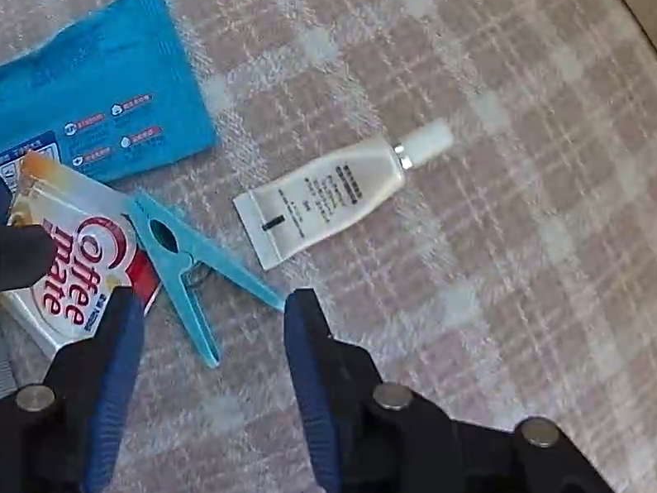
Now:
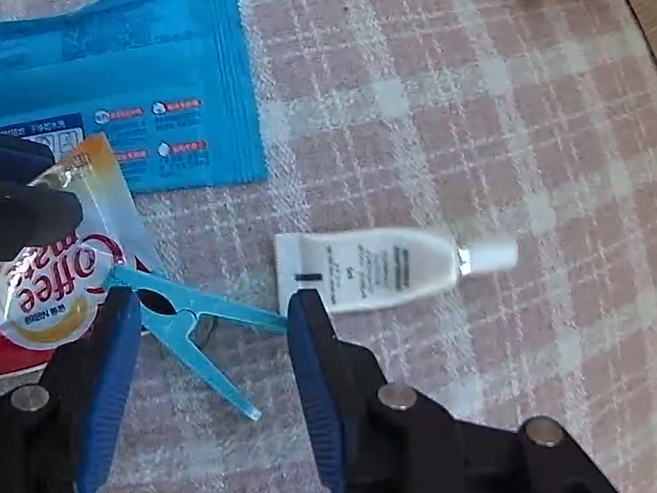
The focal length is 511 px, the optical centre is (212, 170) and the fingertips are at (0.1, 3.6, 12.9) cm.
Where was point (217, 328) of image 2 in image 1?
[210, 277]
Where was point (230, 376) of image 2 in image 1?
[225, 331]
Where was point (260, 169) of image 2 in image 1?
[213, 138]
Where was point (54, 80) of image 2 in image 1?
[26, 108]
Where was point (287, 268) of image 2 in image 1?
[252, 224]
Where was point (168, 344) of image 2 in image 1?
[171, 296]
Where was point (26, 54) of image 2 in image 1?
[2, 92]
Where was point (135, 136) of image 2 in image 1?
[100, 137]
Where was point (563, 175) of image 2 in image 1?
[506, 73]
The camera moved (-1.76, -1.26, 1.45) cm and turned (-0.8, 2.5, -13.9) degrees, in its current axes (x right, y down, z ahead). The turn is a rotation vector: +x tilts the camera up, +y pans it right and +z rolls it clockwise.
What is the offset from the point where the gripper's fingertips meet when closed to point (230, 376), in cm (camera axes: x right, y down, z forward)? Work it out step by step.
Match in image 1: (225, 331)
Lens distortion: small
Corrected for the turn = (225, 331) rotated by (0.8, -2.5, 13.9) degrees = (165, 319)
Disparity in x = 165 - 230 = -65 px
Pixels from centre = 165 - 212 = -47 px
Depth = (focal length · move right - pixels from centre · move ahead) / disparity = (511 · (-1.76) - (-47) · 1.45) / (-65) = (-899.36 - (-68.15)) / (-65) = -831.21 / (-65) = 12.8 cm
Right of the camera ≈ 0.5 cm
Down from the camera ≈ 5.5 cm
Offset = (right, down, depth) - fingertips = (0.5, 5.5, 12.8) - (0.1, 3.6, 12.9) = (0.4, 1.9, -0.1) cm
Is that point where the fingertips would close? maybe
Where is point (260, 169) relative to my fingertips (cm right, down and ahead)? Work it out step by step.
Match in image 1: (213, 138)
Lens distortion: small
Corrected for the turn = (213, 138) rotated by (0.8, -2.5, 13.9) degrees = (199, 129)
Disparity in x = 199 - 260 = -61 px
Pixels from centre = 199 - 212 = -13 px
Depth = (focal length · move right - pixels from centre · move ahead) / disparity = (511 · (-1.76) - (-13) · 1.45) / (-61) = (-899.36 - (-18.85)) / (-61) = -880.51 / (-61) = 14.4 cm
Right of the camera = (x - centre x) · depth / focal length = (260 - 212) · 14.4 / 511 = 1.4 cm
Down from the camera = (y - centre y) · depth / focal length = (169 - 170) · 14.4 / 511 = 0.0 cm
Offset = (right, down, depth) - fingertips = (1.4, 0.0, 14.4) - (0.1, 3.6, 12.9) = (1.3, -3.6, 1.5) cm
Is that point where the fingertips would close? no
